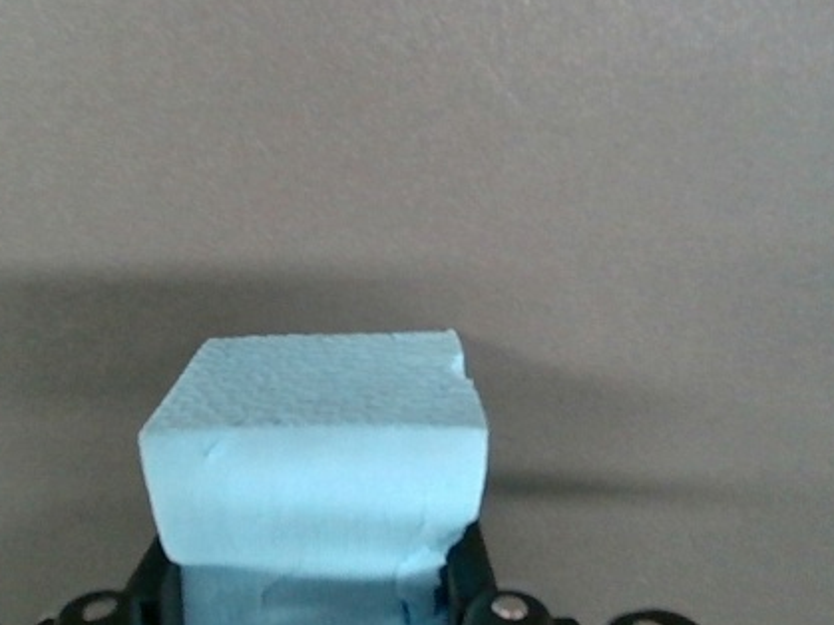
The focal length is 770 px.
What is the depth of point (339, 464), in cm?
12.7
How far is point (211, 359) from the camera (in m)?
0.160
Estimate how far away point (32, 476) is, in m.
0.190
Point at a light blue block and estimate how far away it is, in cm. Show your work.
Pixel: (315, 462)
Edges: (168, 549), (453, 542)
Size in the image = √((453 - 168)² + (549 - 542)²) = 285 px
Real size ≈ 4.8 cm
Distance from the camera = focal length × real size / size in the image = 770 × 4.8 / 285 = 13.0 cm
